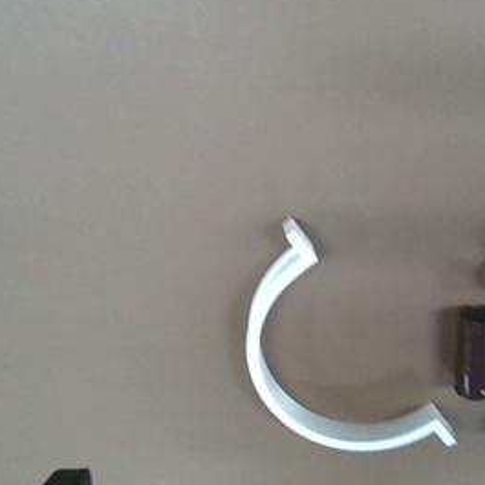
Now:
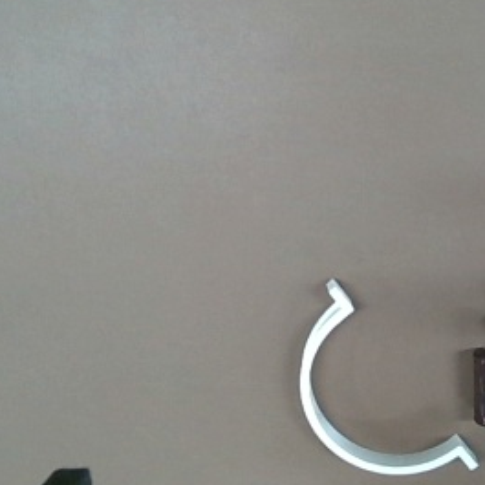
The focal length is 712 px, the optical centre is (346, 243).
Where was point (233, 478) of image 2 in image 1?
[162, 451]
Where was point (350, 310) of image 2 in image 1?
[312, 259]
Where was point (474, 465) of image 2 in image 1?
[452, 442]
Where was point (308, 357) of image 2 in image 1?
[258, 313]
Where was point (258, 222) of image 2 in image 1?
[197, 143]
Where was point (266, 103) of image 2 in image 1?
out of view
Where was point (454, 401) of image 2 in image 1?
[431, 366]
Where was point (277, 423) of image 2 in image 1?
[217, 389]
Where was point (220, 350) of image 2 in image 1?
[146, 302]
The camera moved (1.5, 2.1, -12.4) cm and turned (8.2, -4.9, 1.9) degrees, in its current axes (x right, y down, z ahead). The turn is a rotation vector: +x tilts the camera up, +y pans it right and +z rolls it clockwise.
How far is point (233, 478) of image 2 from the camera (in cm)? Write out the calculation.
Same point in image 1: (162, 451)
Lens distortion: small
With the camera's turn undone = (162, 451) rotated by (-8.2, 4.9, -1.9) degrees = (227, 568)
Parallax in y = 568 − 478 = 90 px
Pixels from centre = 568 − 243 = 325 px
Depth = (focal length × move down − pixels from centre × move ahead) / parallax = (712 × 2.1 − 325 × (-12.4)) / 90 = (1495.2 − (-4030)) / 90 = 5525.2 / 90 = 61.4 cm
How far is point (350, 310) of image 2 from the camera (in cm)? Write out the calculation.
Same point in image 1: (312, 259)
Lens distortion: small
With the camera's turn undone = (312, 259) rotated by (-8.2, 4.9, -1.9) degrees = (375, 362)
Parallax in y = 362 − 310 = 52 px
Pixels from centre = 362 − 243 = 119 px
Depth = (focal length × move down − pixels from centre × move ahead) / parallax = (712 × 2.1 − 119 × (-12.4)) / 52 = (1495.2 − (-1475.6)) / 52 = 2970.8 / 52 = 57.1 cm
